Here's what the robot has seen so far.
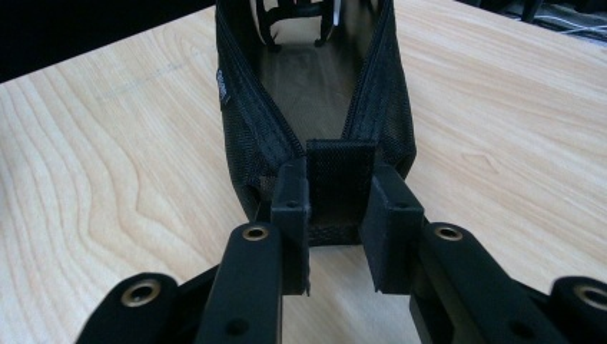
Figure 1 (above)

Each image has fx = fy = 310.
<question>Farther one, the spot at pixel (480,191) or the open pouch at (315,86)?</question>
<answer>It would be the open pouch at (315,86).</answer>
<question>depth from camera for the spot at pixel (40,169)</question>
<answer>Looks like 19.2 cm.</answer>
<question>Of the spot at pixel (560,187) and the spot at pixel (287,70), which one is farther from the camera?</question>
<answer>The spot at pixel (287,70) is deeper.</answer>
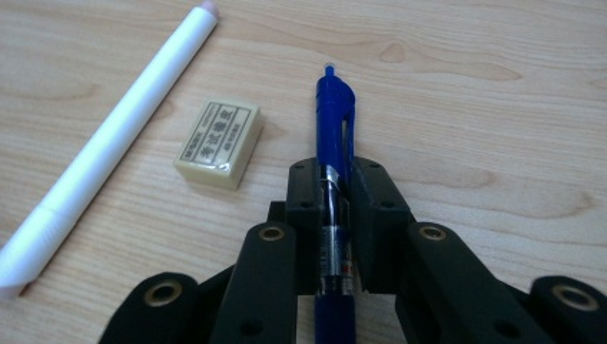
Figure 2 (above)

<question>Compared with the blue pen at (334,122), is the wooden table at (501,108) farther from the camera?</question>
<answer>Yep.</answer>
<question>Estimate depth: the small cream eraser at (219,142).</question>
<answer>The depth is 11.3 cm.</answer>
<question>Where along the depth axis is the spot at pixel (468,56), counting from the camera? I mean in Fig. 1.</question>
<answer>Estimated at 25.9 cm.</answer>
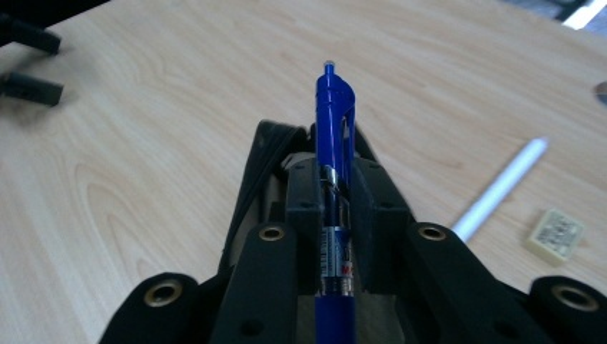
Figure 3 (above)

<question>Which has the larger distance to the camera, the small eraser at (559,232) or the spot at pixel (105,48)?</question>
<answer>That's the spot at pixel (105,48).</answer>
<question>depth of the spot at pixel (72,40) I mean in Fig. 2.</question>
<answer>Looks like 16.2 cm.</answer>
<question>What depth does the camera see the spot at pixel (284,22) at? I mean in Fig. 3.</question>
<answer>Approximately 37.5 cm.</answer>
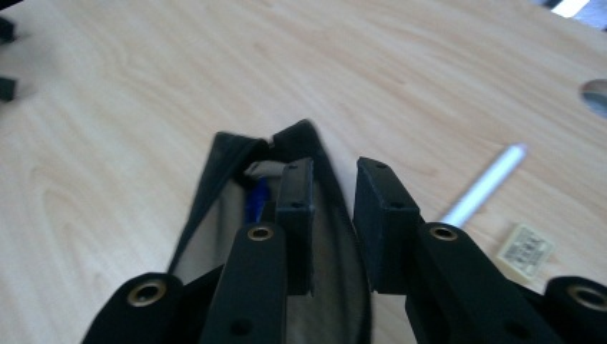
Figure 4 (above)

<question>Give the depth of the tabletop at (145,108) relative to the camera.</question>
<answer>Roughly 28.1 cm from the viewpoint.</answer>
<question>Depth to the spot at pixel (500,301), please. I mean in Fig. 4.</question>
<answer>It's about 5.0 cm away.</answer>
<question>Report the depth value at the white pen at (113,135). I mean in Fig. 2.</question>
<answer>It's 11.9 cm away.</answer>
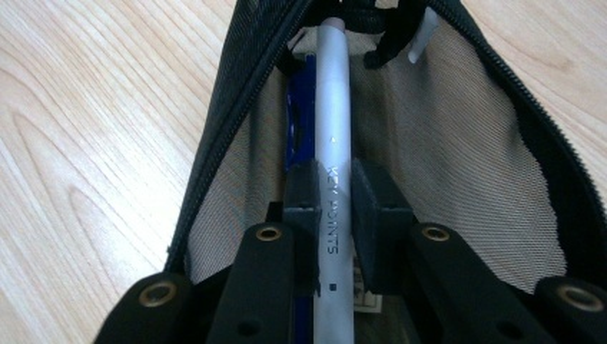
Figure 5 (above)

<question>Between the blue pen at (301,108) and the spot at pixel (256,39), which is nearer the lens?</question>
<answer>The spot at pixel (256,39) is nearer the lens.</answer>
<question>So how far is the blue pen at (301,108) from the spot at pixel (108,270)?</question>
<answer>Best guess: 11.1 cm.</answer>
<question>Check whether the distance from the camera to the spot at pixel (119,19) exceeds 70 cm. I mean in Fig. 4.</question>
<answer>Nope.</answer>
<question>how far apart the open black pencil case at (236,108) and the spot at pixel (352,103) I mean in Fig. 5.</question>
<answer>approx 9.9 cm</answer>
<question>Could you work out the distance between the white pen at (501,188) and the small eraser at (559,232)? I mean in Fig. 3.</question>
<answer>Estimated: 4.2 cm.</answer>
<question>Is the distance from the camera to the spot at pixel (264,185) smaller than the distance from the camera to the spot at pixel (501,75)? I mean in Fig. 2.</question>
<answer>Yep.</answer>
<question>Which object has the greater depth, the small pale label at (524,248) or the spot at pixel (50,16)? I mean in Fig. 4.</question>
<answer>My answer is the spot at pixel (50,16).</answer>
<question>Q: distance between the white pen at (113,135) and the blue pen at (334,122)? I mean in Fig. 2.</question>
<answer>About 8.5 cm apart.</answer>
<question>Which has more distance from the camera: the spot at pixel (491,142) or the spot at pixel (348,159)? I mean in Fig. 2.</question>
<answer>Probably the spot at pixel (491,142).</answer>
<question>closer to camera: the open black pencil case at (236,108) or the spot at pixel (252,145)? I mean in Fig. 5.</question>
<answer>The open black pencil case at (236,108) is in front.</answer>
